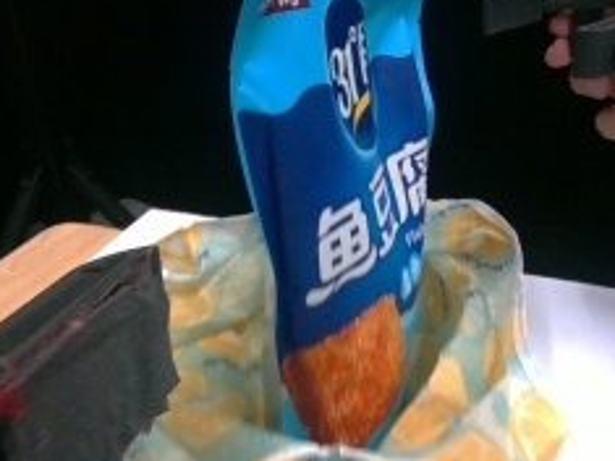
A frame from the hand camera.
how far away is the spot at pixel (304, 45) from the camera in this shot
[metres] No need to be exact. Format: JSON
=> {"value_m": 0.20}
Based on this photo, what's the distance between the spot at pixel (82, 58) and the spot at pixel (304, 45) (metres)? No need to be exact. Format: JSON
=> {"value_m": 1.30}
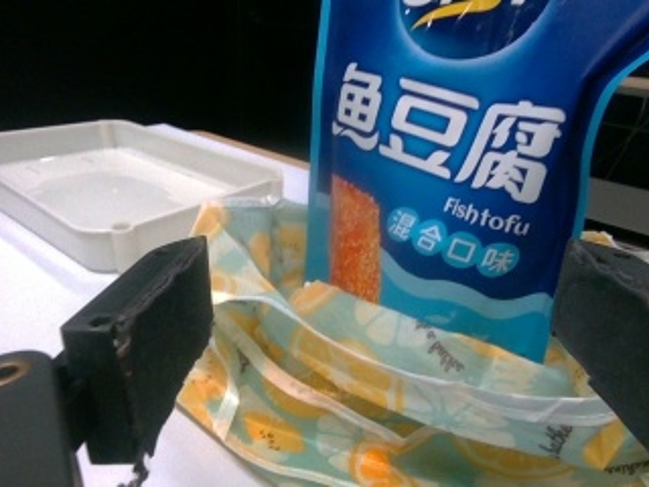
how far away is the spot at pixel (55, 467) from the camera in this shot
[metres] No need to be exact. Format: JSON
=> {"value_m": 0.05}
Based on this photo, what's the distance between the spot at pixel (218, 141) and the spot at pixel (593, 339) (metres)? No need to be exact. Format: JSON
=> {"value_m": 0.73}
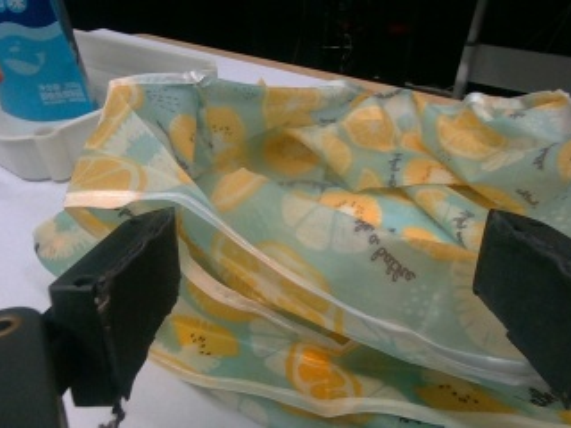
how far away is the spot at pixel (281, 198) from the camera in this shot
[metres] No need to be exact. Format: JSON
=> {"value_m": 0.14}
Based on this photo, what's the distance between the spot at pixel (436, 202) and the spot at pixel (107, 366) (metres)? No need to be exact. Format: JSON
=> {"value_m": 0.22}
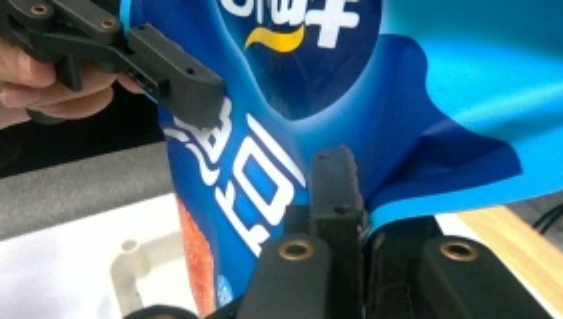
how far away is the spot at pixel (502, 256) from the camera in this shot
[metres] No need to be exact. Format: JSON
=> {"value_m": 0.41}
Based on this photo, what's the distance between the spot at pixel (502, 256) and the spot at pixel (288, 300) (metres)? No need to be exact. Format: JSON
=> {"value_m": 0.42}
